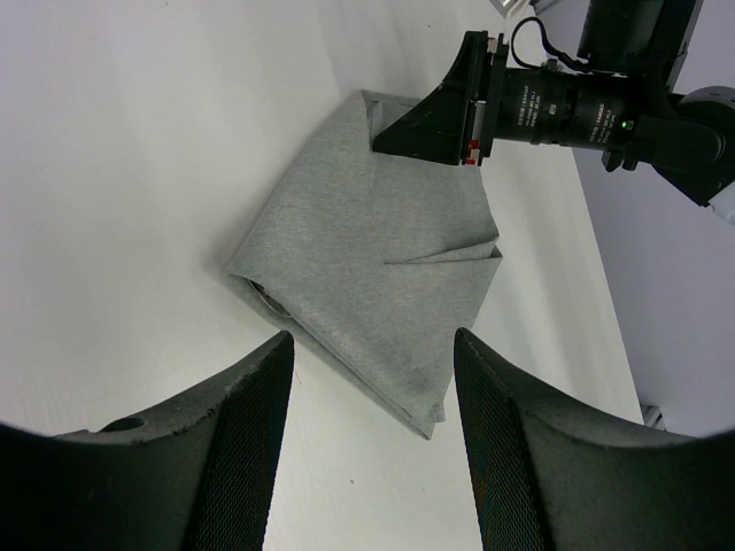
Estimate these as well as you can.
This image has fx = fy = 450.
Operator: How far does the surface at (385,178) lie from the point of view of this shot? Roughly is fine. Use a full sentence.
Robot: From the viewpoint of this photo, the surface at (385,178) is 436 mm away.
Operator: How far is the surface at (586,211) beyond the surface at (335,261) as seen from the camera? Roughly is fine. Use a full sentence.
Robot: Compared with the surface at (335,261), the surface at (586,211) is farther from the lens by 337 mm.
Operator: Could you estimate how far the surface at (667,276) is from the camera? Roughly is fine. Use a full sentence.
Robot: The camera is separated from the surface at (667,276) by 709 mm.
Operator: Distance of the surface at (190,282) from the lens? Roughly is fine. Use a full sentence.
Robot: In camera coordinates, the surface at (190,282) has a depth of 303 mm.
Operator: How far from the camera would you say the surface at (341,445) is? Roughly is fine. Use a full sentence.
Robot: The surface at (341,445) has a depth from the camera of 359 mm.
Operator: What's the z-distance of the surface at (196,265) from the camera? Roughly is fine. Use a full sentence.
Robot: The estimated depth of the surface at (196,265) from the camera is 308 mm.
